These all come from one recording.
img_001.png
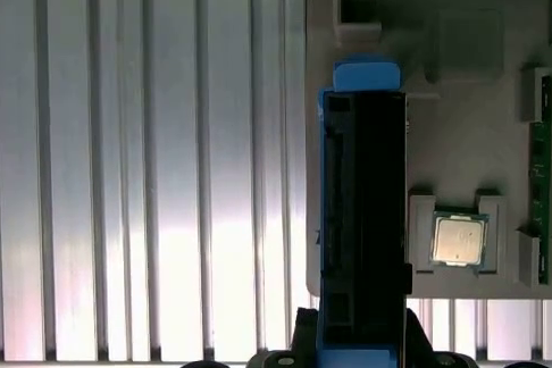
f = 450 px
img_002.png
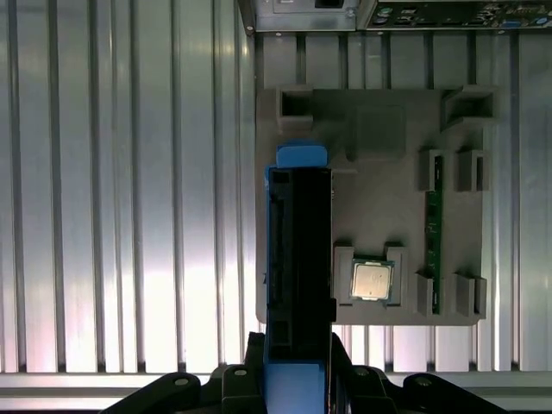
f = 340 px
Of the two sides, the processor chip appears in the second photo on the right.
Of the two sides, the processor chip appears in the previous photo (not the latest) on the right.
